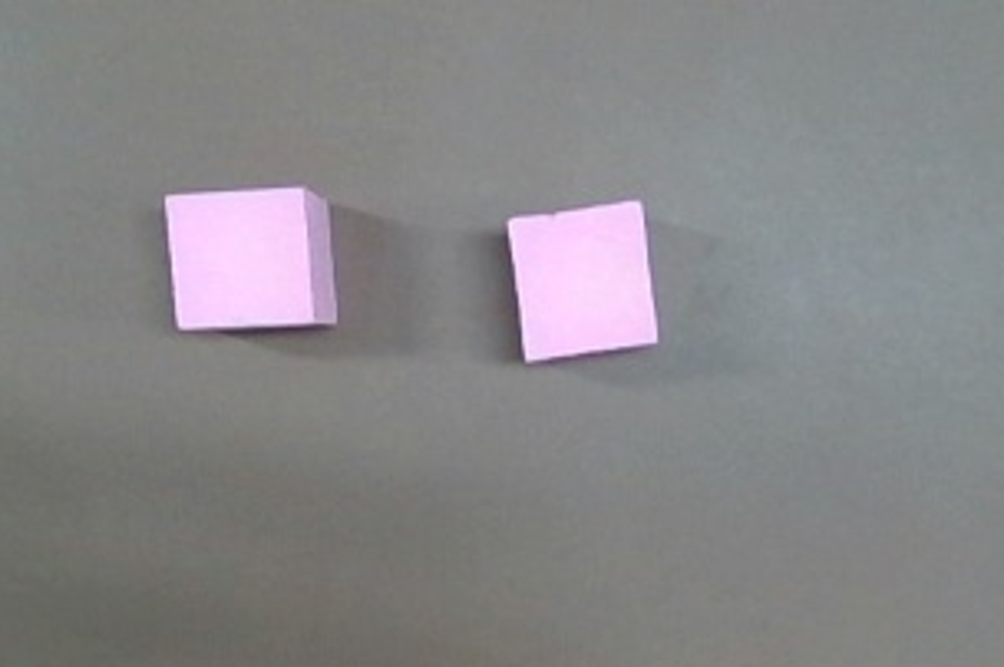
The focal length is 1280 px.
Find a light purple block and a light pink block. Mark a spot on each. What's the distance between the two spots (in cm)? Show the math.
Light purple block: pixel (586, 285), depth ≈ 56.6 cm
Light pink block: pixel (246, 245), depth ≈ 55.8 cm
Offset across the image ≈ 15.0 cm
Depth offset = 56.6 - 55.8 = 0.8 cm
Total distance = √(offset across the image² + depth offset²) = √(15.0² + 0.8²) = 15.0 cm
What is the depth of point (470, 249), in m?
0.618
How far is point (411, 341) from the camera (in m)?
0.623
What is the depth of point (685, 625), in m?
0.638
